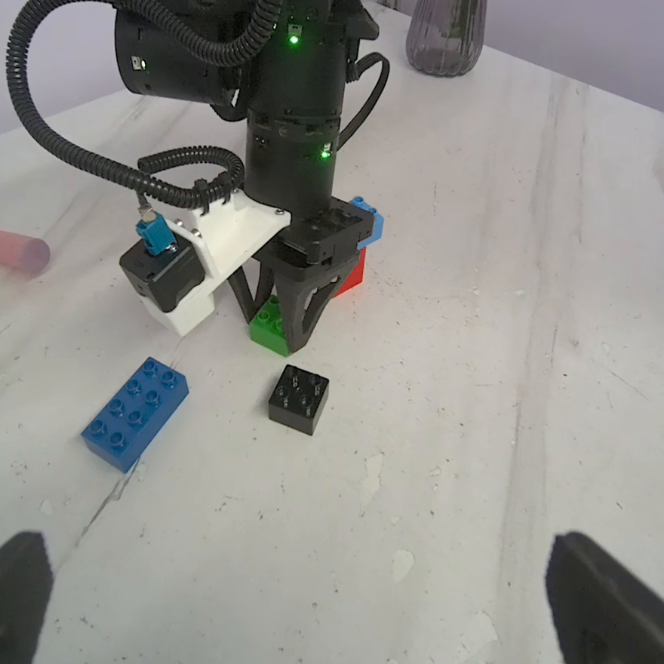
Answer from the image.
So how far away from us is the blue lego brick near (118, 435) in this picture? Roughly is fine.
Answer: 32 centimetres.
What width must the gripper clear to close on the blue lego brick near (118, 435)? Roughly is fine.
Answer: 3 centimetres.
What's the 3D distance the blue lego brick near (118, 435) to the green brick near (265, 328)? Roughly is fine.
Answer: 12 centimetres.
